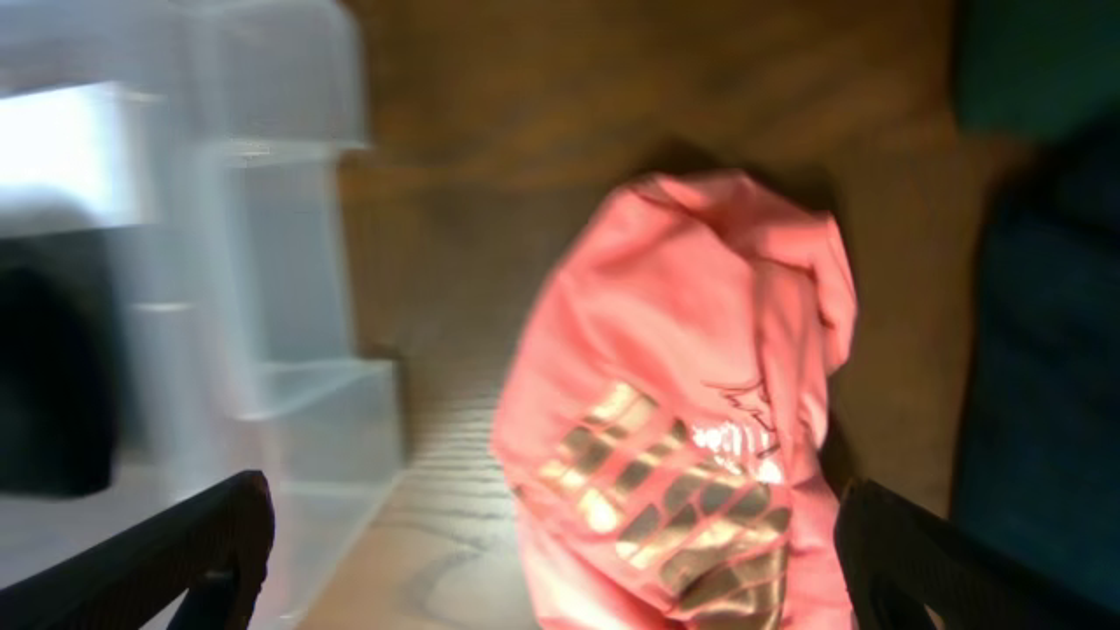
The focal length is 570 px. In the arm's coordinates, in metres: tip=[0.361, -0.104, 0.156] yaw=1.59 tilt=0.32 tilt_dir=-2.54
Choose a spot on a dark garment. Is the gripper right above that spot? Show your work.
Dark garment: pixel (1036, 497)
Going straight down, the gripper lands at: (615, 352)
Gap right in the picture: about 0.156 m
Gap up in the picture: about -0.051 m
Picture right, in the arm's axes = (cos(yaw), sin(yaw)) = (cos(1.59), sin(1.59)) = (-0.019, 1.000)
Picture up, in the arm's axes = (-sin(yaw), cos(yaw)) = (-1.000, -0.019)
Move = gap right * picture right + gap up * picture up = 0.156 * (-0.019, 1.000) + (-0.051) * (-1.000, -0.019) = (0.048, 0.157) m
Goal = tip + move = (0.361, -0.104) + (0.048, 0.157) = (0.409, 0.053) m
Length of the move = sqrt(0.048^2 + 0.157^2) = 0.164 m
Lined up (within 0.02 m)? 0.164 >= 0.02, so no
